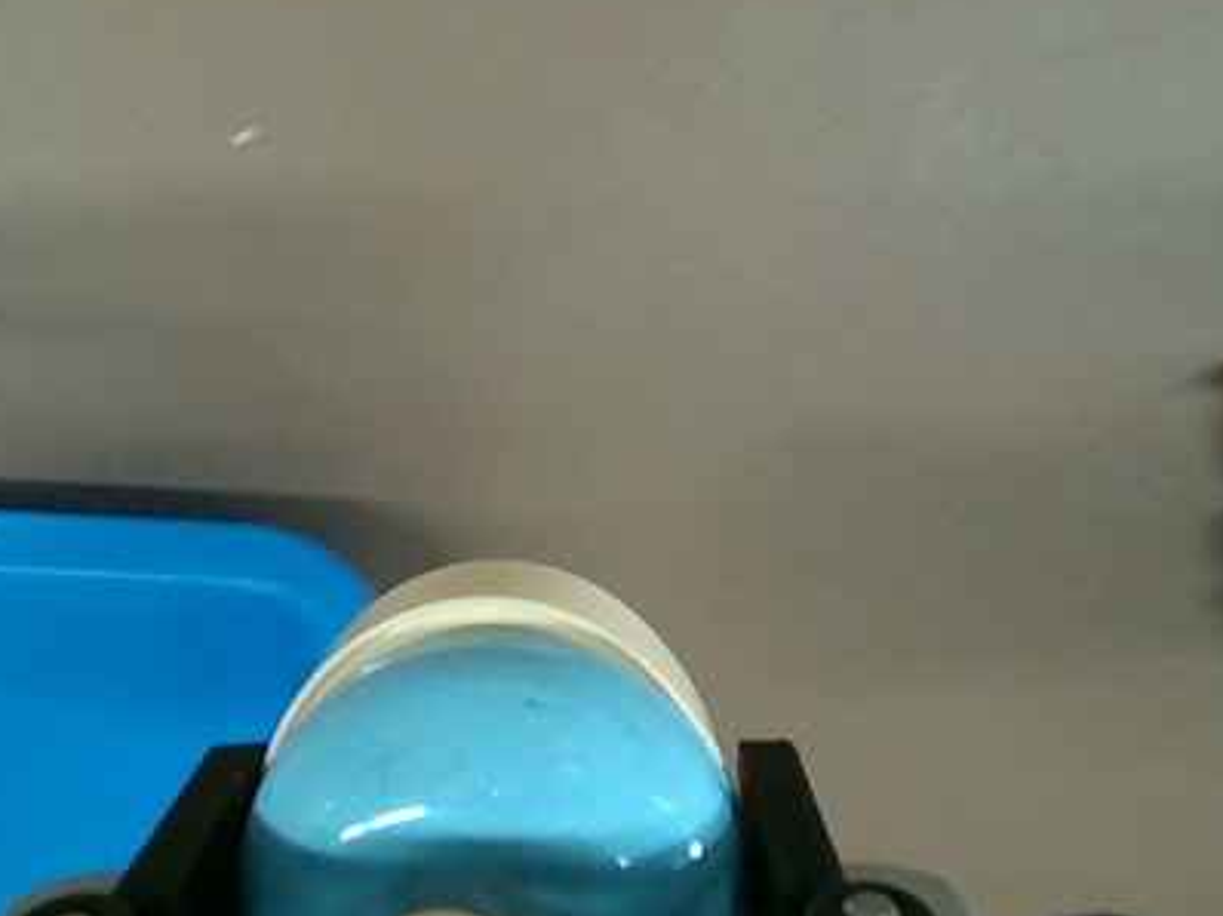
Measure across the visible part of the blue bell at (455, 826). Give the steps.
True size ≈ 5.4 cm
Endpoints: (250, 826), (739, 826)
Size in the image = 739 − 250 = 489 px
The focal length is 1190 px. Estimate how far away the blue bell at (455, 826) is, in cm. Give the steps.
Distance = focal length × true size ÷ size in the image = 1190 × 5.4 ÷ 489 = 13.1 cm
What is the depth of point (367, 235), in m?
0.289
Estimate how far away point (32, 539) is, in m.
0.261
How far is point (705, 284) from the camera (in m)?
0.294
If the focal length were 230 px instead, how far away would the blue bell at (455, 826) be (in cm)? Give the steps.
Distance = focal length × true size ÷ size in the image = 230 × 5.4 ÷ 489 = 2.5 cm
